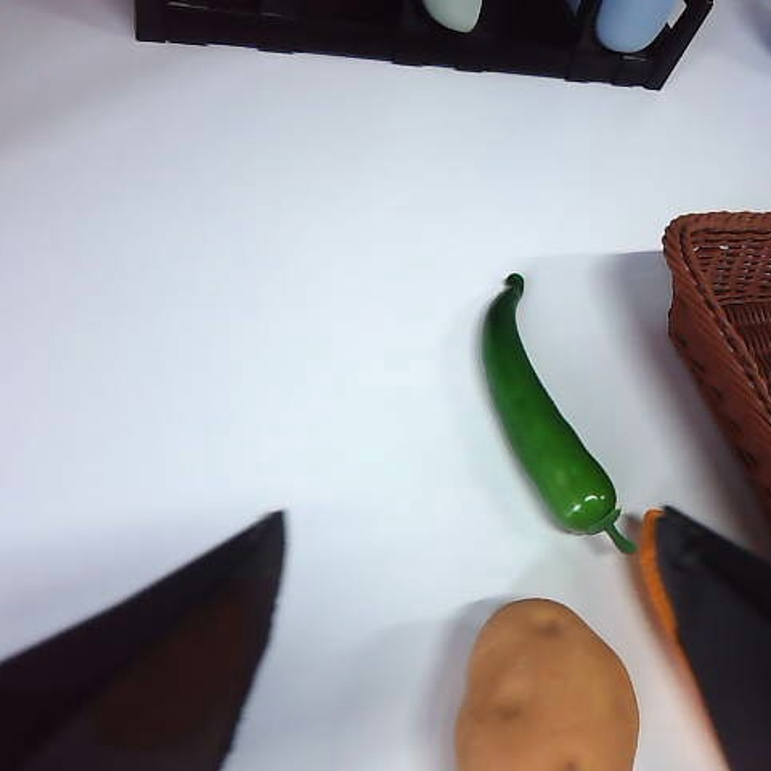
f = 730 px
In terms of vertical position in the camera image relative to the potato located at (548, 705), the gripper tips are further up.
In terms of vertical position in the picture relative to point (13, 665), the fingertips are further up.
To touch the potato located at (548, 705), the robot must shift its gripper 2.5 cm to the right, 11.4 cm down and 7.7 cm forward.
